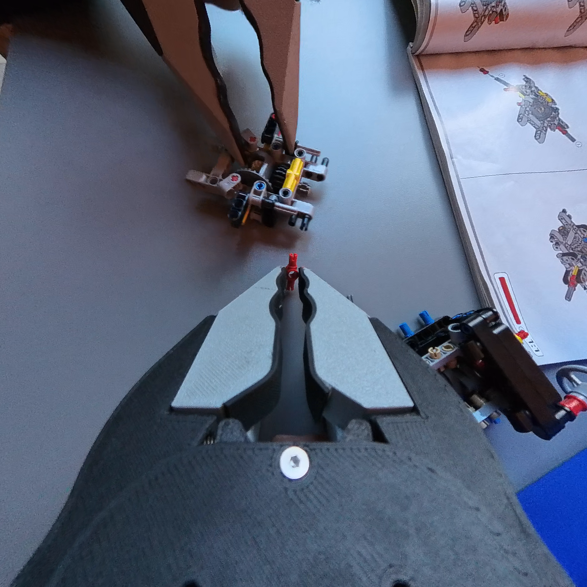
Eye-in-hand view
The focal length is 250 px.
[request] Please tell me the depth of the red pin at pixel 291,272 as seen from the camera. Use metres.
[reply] About 0.15 metres from the camera.
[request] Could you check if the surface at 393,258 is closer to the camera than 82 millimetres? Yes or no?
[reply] No
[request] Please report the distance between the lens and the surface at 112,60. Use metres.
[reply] Somewhere near 0.20 metres.
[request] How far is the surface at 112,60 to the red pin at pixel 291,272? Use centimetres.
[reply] Estimated: 24 centimetres.
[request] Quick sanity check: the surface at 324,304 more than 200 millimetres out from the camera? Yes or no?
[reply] No
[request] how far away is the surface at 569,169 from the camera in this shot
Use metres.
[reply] Close to 0.19 metres.
